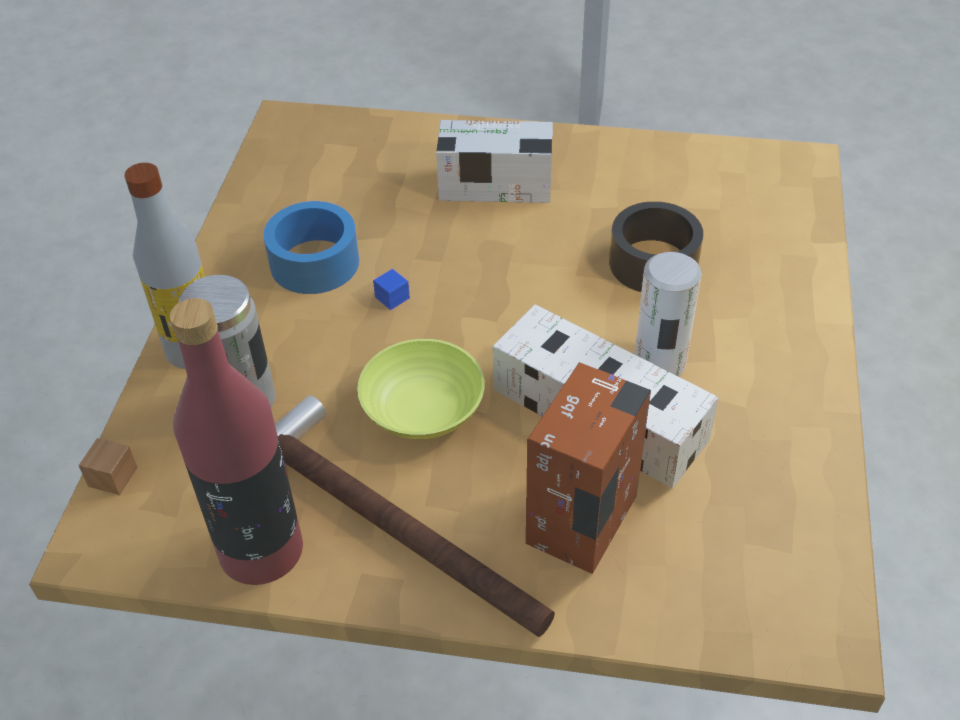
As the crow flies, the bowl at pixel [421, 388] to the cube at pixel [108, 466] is 0.31 meters.
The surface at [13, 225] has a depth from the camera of 2.75 meters.
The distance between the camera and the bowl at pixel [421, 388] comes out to 1.15 meters.
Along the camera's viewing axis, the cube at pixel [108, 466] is 1.05 meters out.
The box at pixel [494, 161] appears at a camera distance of 1.30 meters.
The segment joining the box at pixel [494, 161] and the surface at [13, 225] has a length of 1.84 meters.
